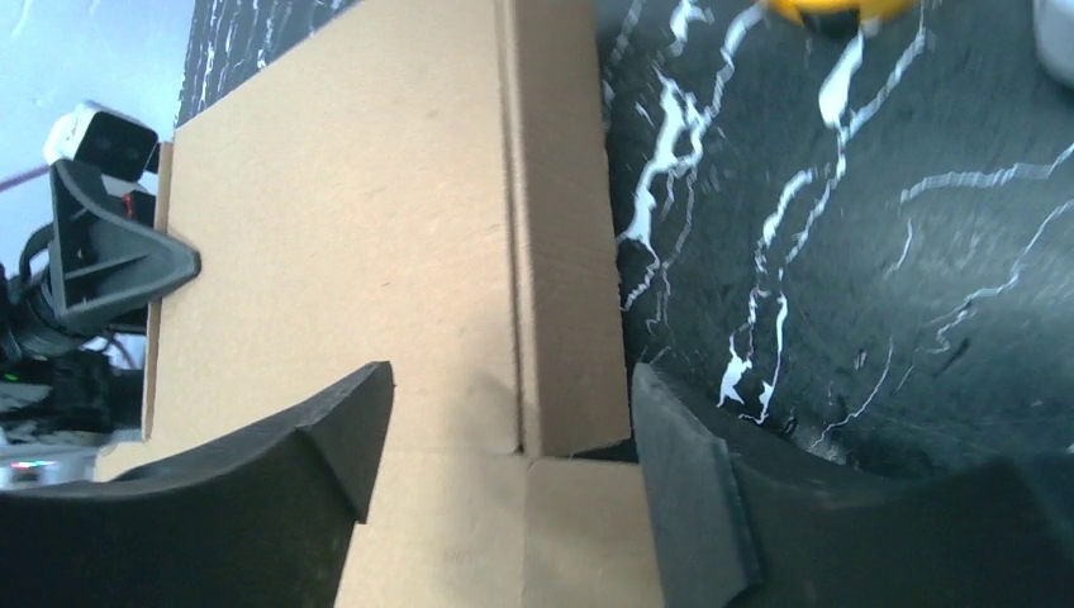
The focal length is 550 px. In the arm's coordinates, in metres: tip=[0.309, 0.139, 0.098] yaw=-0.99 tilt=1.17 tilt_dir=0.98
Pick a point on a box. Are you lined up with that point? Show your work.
Box: at (385, 183)
Going straight down, the gripper lands at: (552, 375)
Error right in the image ~ -0.070 m
Error up in the image ~ 0.074 m
Image right, in the arm's axes = (cos(yaw), sin(yaw)) = (cos(-0.99), sin(-0.99)) = (0.549, -0.836)
Image up, in the arm's axes = (-sin(yaw), cos(yaw)) = (0.836, 0.549)
Move = error right * image right + error up * image up = -0.070 * (0.549, -0.836) + 0.074 * (0.836, 0.549) = (0.023, 0.099) m
New position = tip + move = (0.309, 0.139) + (0.023, 0.099) = (0.332, 0.238) m
Distance to move = sqrt(0.023**2 + 0.099**2) = 0.102 m
Lined up (within 0.02 m)? 0.102 >= 0.02, so no
